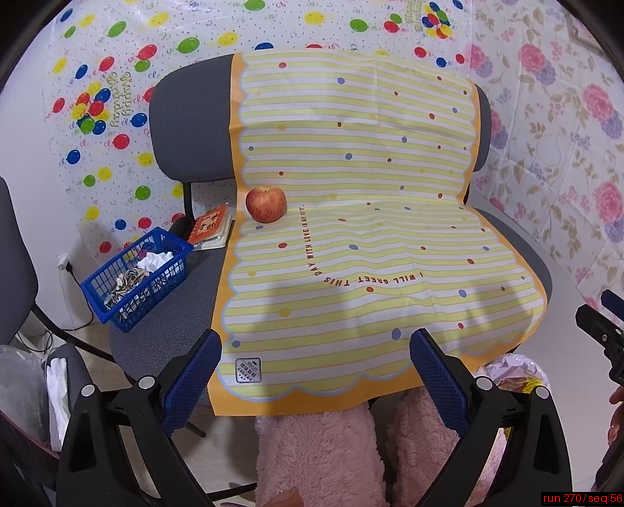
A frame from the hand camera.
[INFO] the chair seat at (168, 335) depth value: 26.4 cm
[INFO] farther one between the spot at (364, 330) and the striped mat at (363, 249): The striped mat at (363, 249)
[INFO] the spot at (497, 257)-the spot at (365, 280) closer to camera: The spot at (365, 280)
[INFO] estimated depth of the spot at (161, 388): 6.3 cm
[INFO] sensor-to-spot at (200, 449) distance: 62.3 cm
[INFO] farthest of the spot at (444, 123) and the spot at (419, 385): The spot at (444, 123)
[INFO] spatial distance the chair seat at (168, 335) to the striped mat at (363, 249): 31.5 cm
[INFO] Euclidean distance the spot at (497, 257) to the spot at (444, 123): 32.2 cm
